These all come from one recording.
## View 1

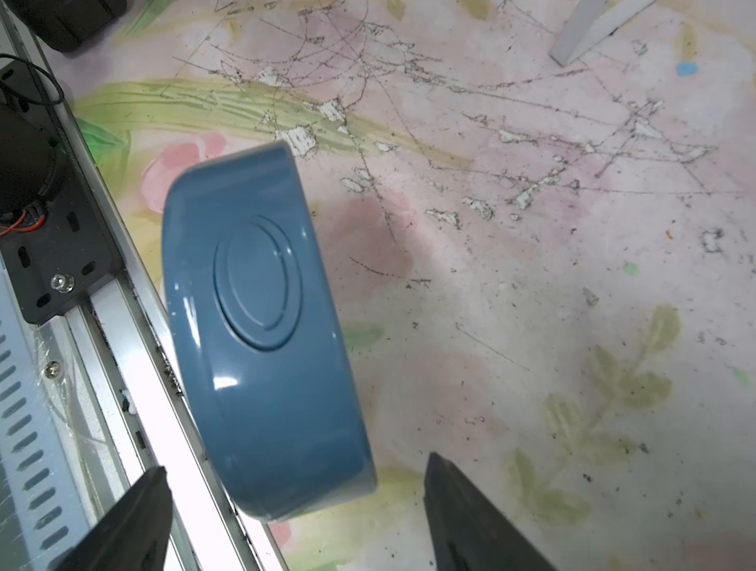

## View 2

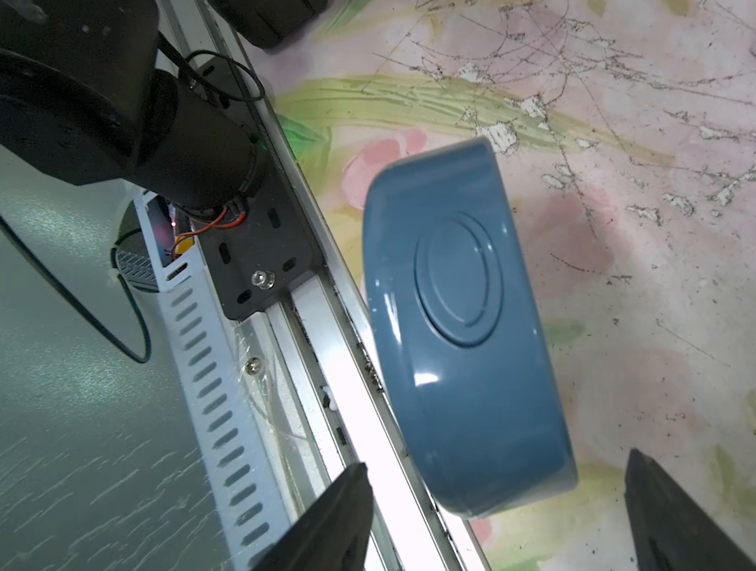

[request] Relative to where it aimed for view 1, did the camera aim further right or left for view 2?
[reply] Left
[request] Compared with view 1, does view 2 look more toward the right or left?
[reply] Left
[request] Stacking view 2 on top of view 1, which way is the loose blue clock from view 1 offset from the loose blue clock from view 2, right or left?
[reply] Left
